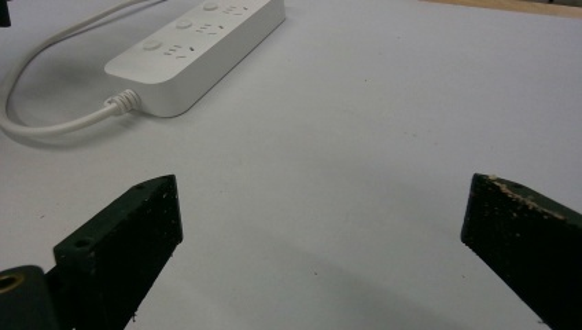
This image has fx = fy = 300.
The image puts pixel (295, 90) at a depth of 24 cm.
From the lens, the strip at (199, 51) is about 23 cm away.
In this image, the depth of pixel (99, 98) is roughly 25 cm.
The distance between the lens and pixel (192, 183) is 18 cm.
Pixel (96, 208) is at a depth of 18 cm.
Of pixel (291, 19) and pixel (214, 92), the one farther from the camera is pixel (291, 19).
